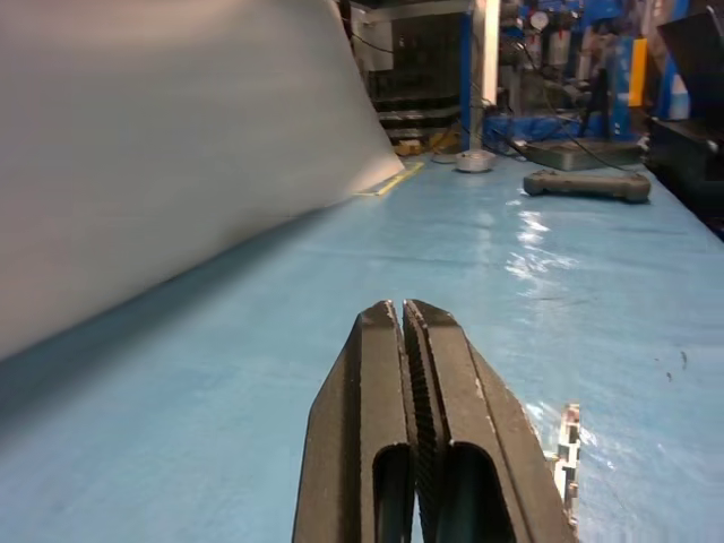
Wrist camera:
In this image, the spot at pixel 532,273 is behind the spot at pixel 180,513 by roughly nine inches.
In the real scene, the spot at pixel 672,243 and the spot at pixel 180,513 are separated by twenty-three inches, point to point.
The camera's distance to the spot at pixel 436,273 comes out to twenty inches.
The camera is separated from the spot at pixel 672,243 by twenty-one inches.
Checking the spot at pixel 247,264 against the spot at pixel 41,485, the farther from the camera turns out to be the spot at pixel 247,264.
